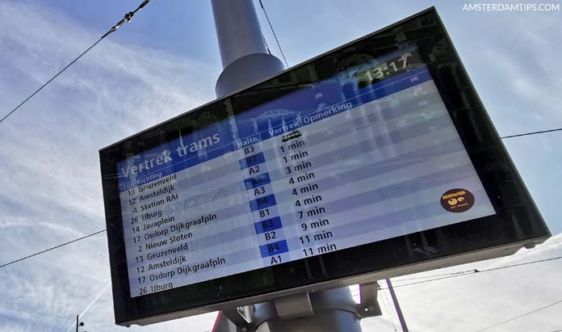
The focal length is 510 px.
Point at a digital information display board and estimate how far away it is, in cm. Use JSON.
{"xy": [300, 178], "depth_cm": 149.0}
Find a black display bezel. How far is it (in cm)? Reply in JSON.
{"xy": [358, 257], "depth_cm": 134.5}
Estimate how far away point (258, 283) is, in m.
1.414
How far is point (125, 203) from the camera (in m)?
1.725
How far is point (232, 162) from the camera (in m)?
1.594
